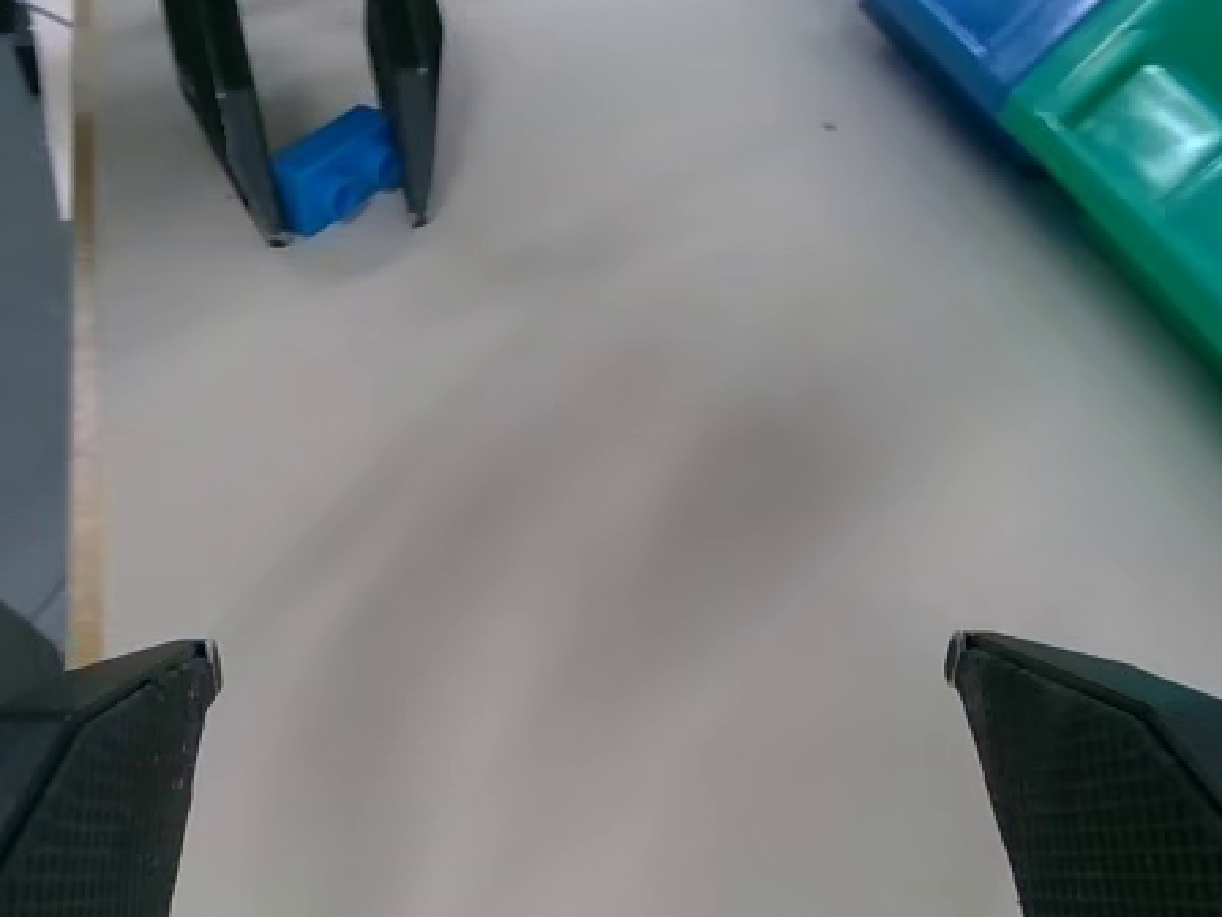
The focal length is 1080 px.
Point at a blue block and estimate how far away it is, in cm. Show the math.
Position in the image: (339, 167)
Opposite edges: (282, 204), (391, 142)
Span in pixels = √((391 − 282)² + (204 − 142)²) = 125 px
Real span ≈ 2.9 cm
Distance from the camera = focal length × real span ÷ span in pixels = 1080 × 2.9 ÷ 125 = 25.1 cm
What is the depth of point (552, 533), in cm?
19.4
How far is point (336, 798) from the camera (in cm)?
16.3
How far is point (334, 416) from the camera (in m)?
0.21
